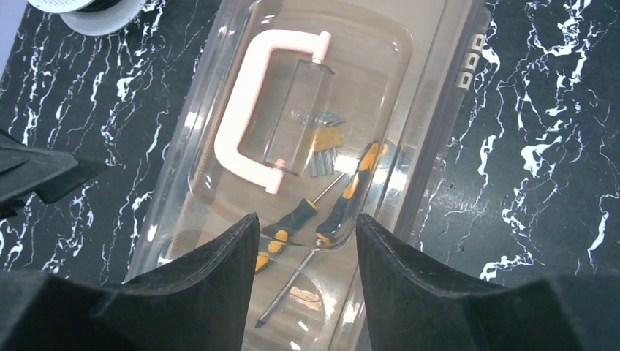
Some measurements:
point (x=333, y=149) compared to point (x=95, y=74), nearer: point (x=333, y=149)
point (x=268, y=214)–point (x=371, y=281) distance (inches): 5.0
nearer of point (x=371, y=281) and point (x=471, y=31): point (x=371, y=281)
more distant of point (x=372, y=337) / point (x=384, y=64): point (x=384, y=64)
sensor-to-point (x=268, y=214) distance (inches): 9.1
Euclidean point (x=333, y=149)–point (x=372, y=337) (inches): 5.3
line length point (x=471, y=31) to point (x=95, y=74) (inches): 22.5
